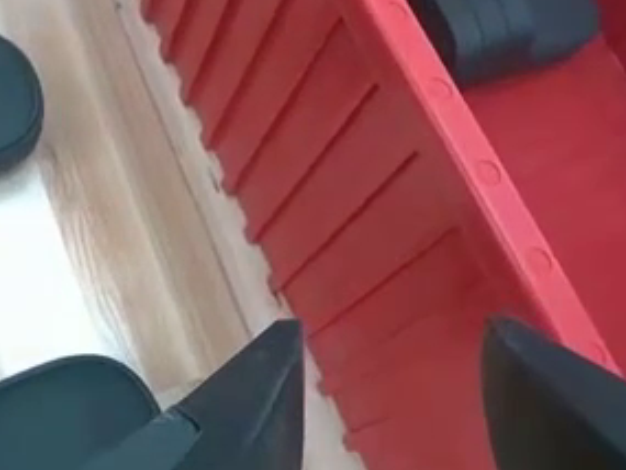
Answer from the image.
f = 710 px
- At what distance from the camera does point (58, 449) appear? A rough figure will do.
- Around 0.30 meters.
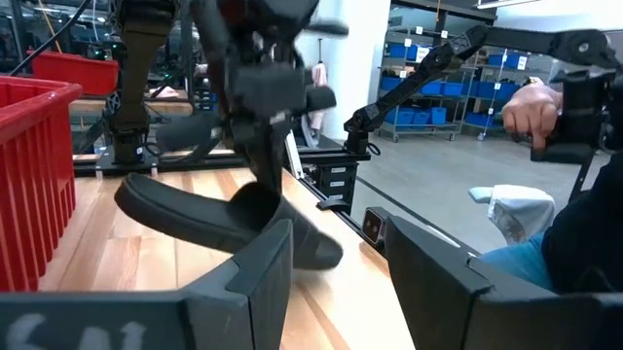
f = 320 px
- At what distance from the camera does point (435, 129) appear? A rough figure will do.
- Around 5.98 meters.
